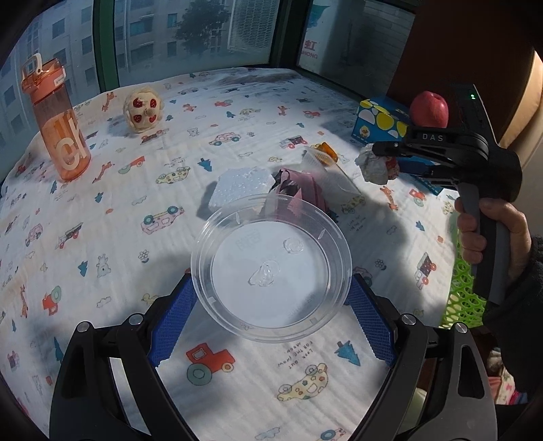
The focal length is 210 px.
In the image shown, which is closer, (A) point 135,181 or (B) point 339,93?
(A) point 135,181

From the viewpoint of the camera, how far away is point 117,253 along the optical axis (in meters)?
0.181

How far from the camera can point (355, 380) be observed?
0.136 meters

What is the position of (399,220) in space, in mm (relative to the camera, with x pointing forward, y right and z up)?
(262, 181, -2)

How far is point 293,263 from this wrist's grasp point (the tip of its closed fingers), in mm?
14

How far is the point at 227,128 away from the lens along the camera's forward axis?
34.4 cm

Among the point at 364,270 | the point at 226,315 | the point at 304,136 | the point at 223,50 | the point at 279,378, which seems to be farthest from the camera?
the point at 223,50

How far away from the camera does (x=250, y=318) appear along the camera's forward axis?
112 mm

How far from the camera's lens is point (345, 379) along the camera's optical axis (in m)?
0.138

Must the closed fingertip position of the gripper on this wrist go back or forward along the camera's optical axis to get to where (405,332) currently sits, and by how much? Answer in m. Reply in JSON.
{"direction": "back", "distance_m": 0.068}

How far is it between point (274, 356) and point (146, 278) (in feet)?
0.461

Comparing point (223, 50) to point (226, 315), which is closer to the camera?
point (226, 315)

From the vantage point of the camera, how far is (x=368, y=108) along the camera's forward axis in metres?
0.320

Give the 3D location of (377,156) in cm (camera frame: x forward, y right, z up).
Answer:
(22.0, 12.4, 7.5)

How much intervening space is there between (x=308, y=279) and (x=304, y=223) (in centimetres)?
3.9

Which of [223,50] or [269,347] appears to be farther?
[223,50]

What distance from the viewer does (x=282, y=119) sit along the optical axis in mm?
390

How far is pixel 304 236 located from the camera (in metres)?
0.141

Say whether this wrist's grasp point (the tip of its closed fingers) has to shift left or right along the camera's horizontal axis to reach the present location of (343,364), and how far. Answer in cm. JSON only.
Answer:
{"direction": "right", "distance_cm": 6.4}

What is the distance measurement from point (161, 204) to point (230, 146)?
145mm

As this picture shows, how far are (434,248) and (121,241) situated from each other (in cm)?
40.8

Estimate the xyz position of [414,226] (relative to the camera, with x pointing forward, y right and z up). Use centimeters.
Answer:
(25.7, 20.9, -1.1)

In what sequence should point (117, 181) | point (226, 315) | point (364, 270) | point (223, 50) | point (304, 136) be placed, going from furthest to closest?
point (223, 50)
point (304, 136)
point (117, 181)
point (364, 270)
point (226, 315)

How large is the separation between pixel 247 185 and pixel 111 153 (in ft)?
0.904

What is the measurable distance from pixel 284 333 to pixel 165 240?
0.521ft

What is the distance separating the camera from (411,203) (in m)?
0.287

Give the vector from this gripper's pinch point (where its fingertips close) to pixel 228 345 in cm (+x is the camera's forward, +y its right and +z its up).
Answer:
(2.1, -3.8, -7.2)
